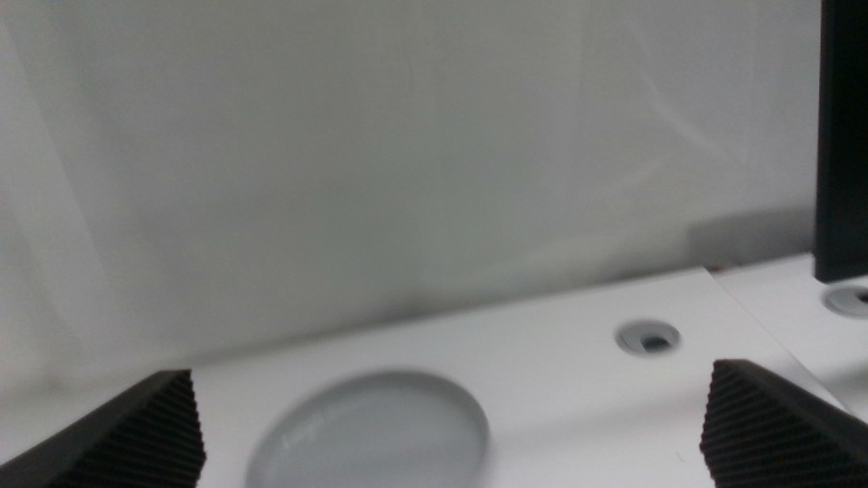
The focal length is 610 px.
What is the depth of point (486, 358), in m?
0.571
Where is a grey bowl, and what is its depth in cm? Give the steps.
Location: (373, 434)
Endpoints: (274, 429), (487, 429)
Apparent size = 487 − 274 = 213 px
True size ≈ 17.6 cm
Distance from the camera = focal length × true size ÷ apparent size = 610 × 17.6 ÷ 213 = 50.4 cm
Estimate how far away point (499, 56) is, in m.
0.575
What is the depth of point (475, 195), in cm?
62.9
